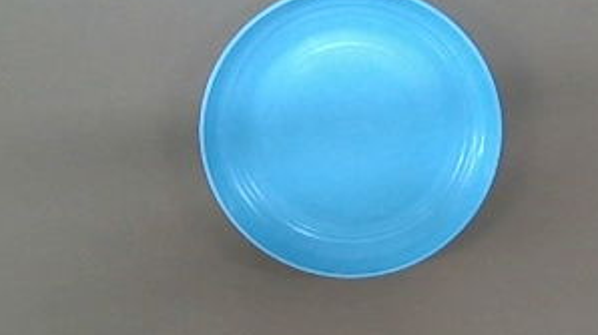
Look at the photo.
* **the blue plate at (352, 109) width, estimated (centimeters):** 19.6
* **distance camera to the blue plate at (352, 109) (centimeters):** 52.6
